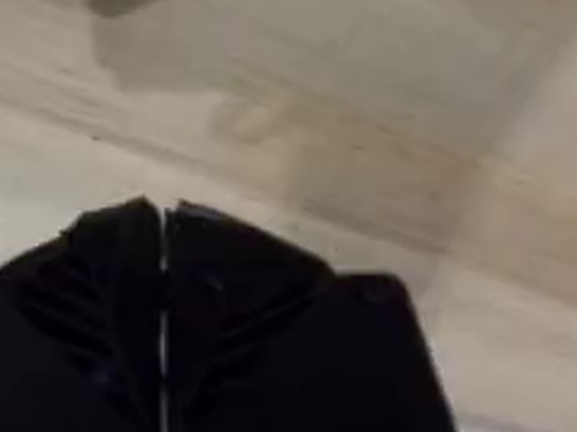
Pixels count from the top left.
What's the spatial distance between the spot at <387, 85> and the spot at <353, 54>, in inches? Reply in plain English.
The spot at <387, 85> and the spot at <353, 54> sit about 0.6 inches from each other.
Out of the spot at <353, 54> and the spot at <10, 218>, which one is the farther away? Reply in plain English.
Between the spot at <10, 218> and the spot at <353, 54>, the one that lies farther from the camera is the spot at <10, 218>.
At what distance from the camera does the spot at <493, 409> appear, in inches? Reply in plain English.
The distance from the camera to the spot at <493, 409> is 15.9 inches.
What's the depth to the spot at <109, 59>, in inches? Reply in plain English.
Along the camera's viewing axis, the spot at <109, 59> is 9.6 inches out.
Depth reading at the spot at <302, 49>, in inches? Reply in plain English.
The camera sees the spot at <302, 49> at a depth of 9.8 inches.
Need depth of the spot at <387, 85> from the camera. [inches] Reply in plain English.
The distance from the camera to the spot at <387, 85> is 10.3 inches.
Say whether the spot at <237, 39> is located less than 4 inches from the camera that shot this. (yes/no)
No
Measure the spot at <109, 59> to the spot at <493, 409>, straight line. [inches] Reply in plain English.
Measured in 3D, the distance from the spot at <109, 59> to the spot at <493, 409> is 9.6 inches.
